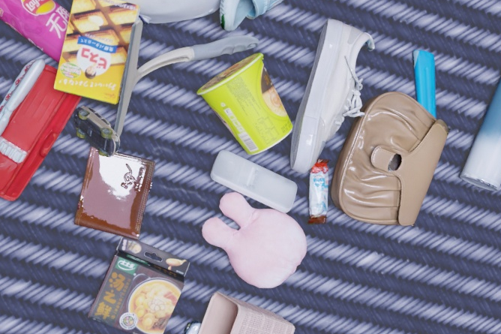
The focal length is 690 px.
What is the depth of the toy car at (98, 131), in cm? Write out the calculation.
Opposite edges: (74, 114), (118, 147)
Physical span parallel to the image plane ≈ 8.0 cm
Span in pixels = sqrt((118 - 74)^2 + (147 - 114)^2) = 55 px
Distance from the camera = focal length * physical span / span in pixels = 690 * 8.0 / 55 = 100.4 cm
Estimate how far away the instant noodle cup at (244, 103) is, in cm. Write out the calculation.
Opposite edges: (227, 68), (275, 144)
Physical span parallel to the image plane ≈ 13.5 cm
Span in pixels = sqrt((275 - 227)^2 + (144 - 68)^2) = 90 px
Distance from the camera = focal length * physical span / span in pixels = 690 * 13.5 / 90 = 103.5 cm
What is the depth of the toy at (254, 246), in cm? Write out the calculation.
Opposite edges: (219, 201), (303, 260)
Physical span parallel to the image plane ≈ 15.5 cm
Span in pixels = sqrt((303 - 219)^2 + (260 - 201)^2) = 103 px
Distance from the camera = focal length * physical span / span in pixels = 690 * 15.5 / 103 = 103.8 cm
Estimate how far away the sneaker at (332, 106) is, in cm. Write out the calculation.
Opposite edges: (347, 24), (303, 173)
Physical span parallel to the image plane ≈ 23.5 cm
Span in pixels = sqrt((347 - 303)^2 + (173 - 24)^2) = 155 px
Distance from the camera = focal length * physical span / span in pixels = 690 * 23.5 / 155 = 104.6 cm
